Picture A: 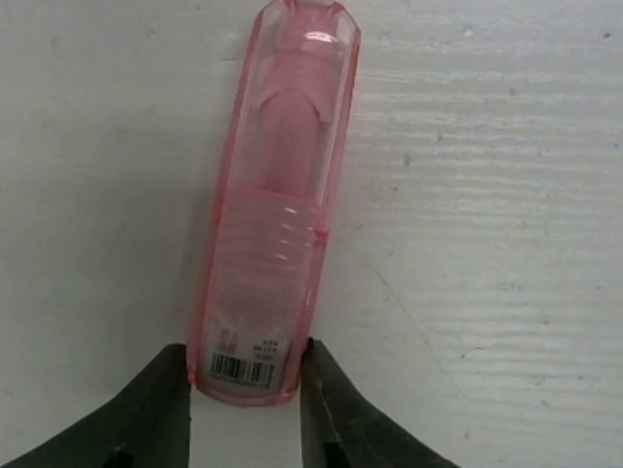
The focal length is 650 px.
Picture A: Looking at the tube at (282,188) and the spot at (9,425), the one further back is the spot at (9,425).
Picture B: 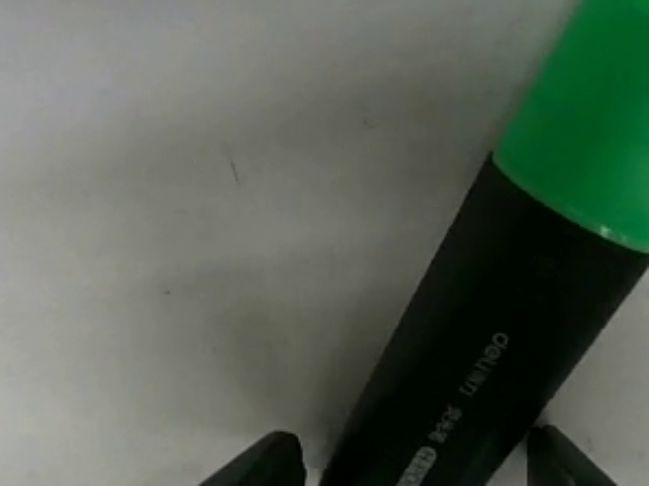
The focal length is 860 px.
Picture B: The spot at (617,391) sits 13.8 cm from the camera.
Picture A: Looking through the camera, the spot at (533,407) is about 15.8 cm away.
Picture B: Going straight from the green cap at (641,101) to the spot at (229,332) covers 7.8 cm.
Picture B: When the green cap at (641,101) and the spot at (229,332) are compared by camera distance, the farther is the spot at (229,332).
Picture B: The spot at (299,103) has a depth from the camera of 13.3 cm.
